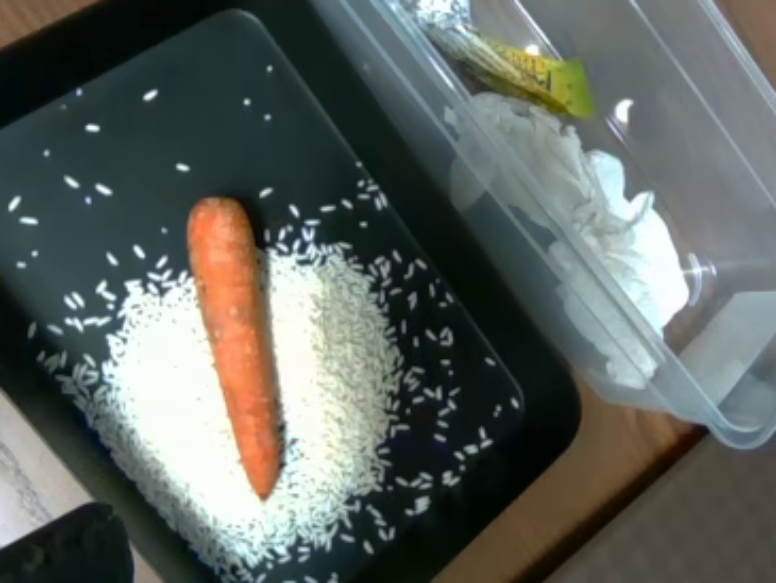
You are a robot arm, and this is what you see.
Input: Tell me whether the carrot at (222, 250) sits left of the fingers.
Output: Yep.
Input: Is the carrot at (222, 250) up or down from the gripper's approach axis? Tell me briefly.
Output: It's down.
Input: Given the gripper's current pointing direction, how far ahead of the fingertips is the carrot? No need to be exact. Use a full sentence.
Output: Along where the gripper points, the separation between its tips and the carrot is 195 millimetres.
